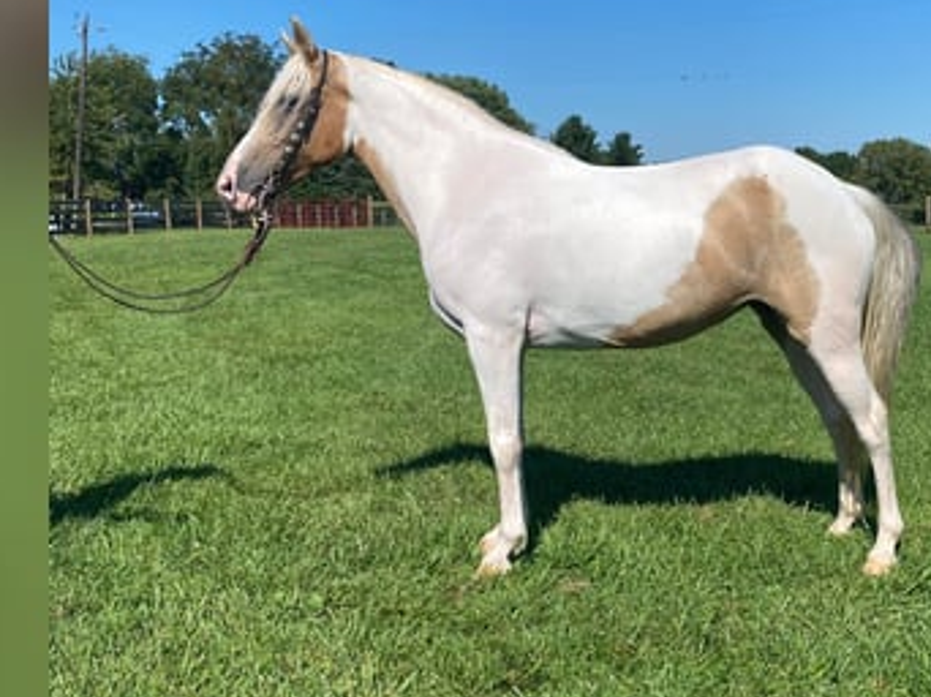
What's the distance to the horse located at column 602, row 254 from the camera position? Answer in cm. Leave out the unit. 380.9
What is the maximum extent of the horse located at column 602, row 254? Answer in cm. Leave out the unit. 235.0
